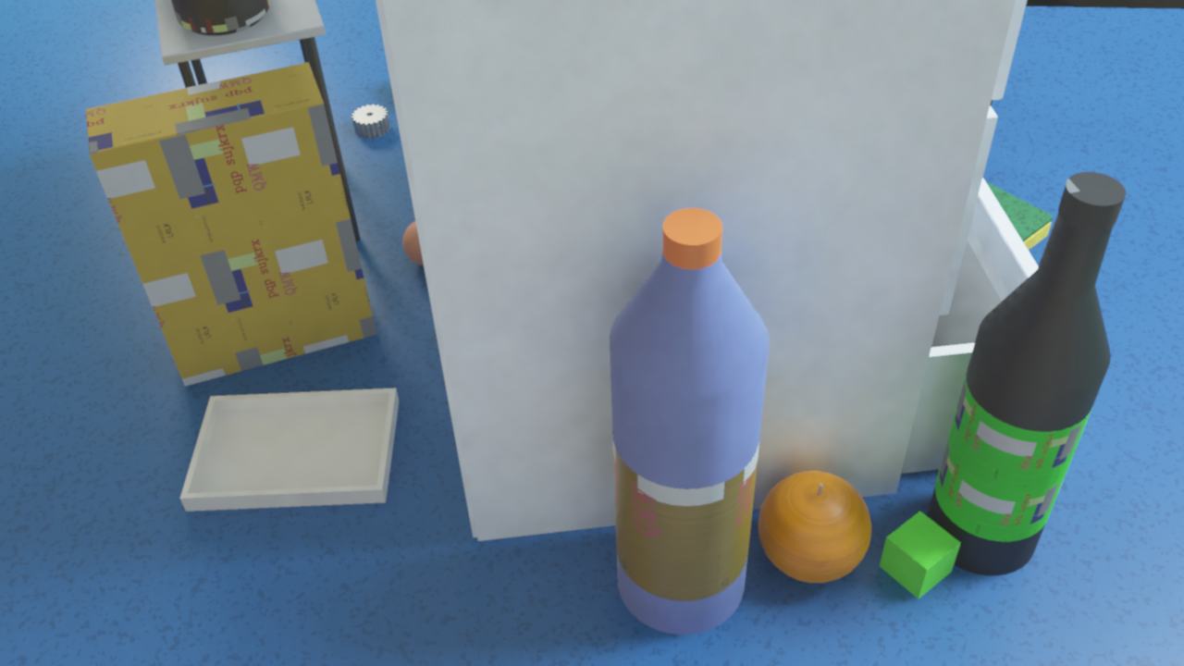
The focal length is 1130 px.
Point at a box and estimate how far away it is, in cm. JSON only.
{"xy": [235, 219], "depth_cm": 84.9}
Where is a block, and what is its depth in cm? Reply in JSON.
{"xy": [919, 554], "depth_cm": 75.0}
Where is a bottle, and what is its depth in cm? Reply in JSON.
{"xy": [685, 432], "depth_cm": 61.1}
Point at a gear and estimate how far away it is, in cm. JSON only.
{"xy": [371, 121], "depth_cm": 118.1}
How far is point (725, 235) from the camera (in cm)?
64.2
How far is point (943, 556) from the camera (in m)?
0.748
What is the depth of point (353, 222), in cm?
105.1
